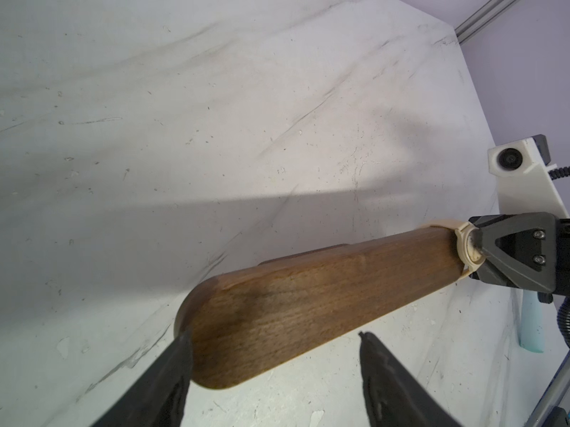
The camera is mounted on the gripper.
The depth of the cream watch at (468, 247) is 8 in.
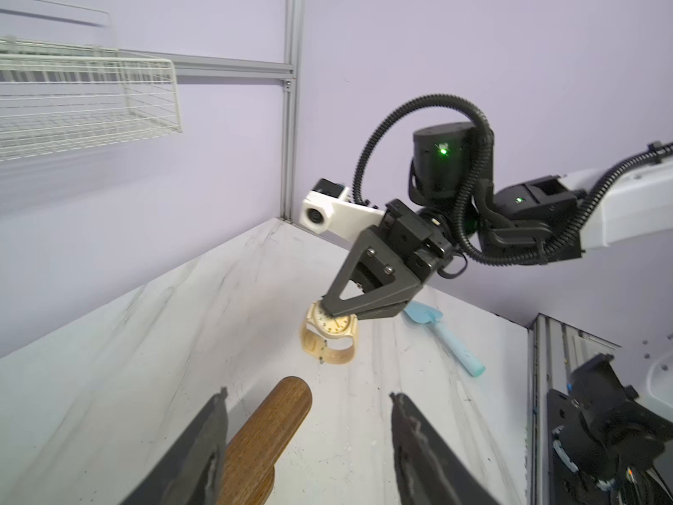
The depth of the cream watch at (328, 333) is 9 in.
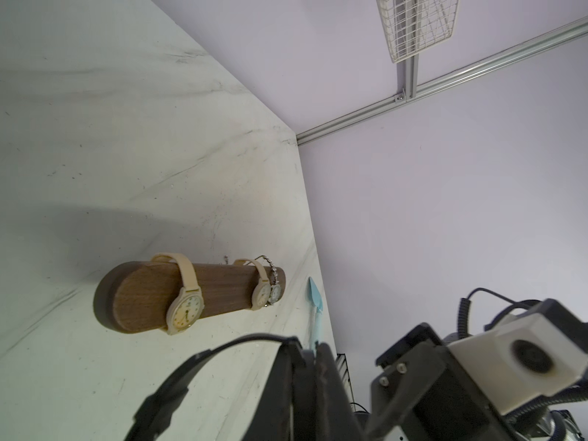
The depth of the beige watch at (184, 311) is 9 in.
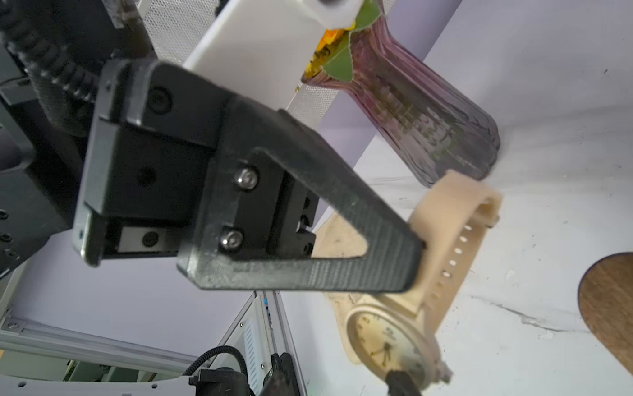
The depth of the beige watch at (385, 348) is 4 in.
